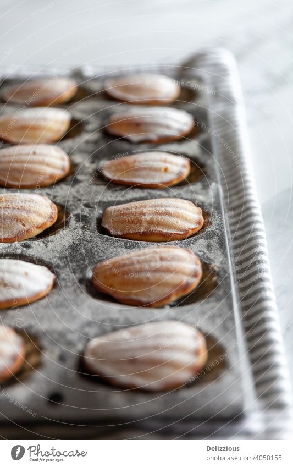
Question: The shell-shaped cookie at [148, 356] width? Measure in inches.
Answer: 1.4

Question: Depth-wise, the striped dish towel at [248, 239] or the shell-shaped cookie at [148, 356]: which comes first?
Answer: shell-shaped cookie

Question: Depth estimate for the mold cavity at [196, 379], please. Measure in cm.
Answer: 40.3

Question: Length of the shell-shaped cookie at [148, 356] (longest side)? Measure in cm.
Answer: 6.7

